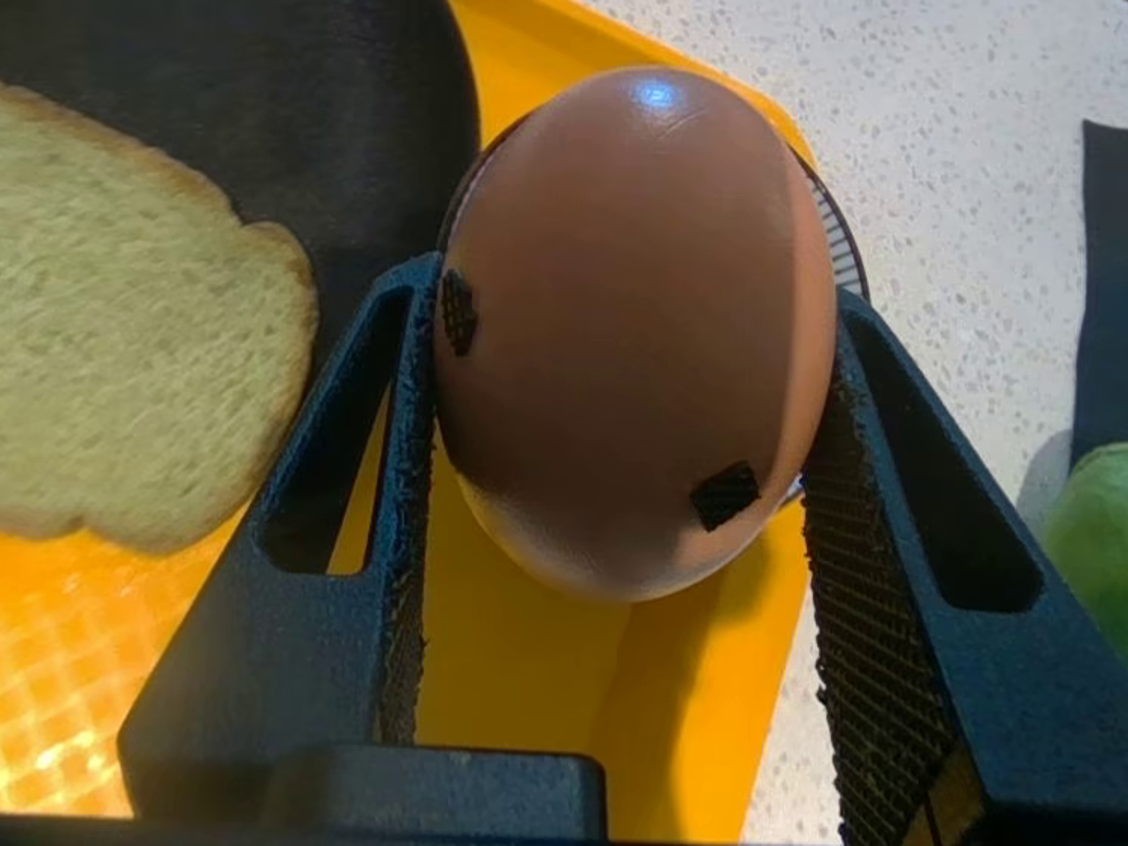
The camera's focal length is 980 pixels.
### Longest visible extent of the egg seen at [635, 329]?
About 2.2 in, I think.

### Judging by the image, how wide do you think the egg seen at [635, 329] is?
Maybe 1.5 in.

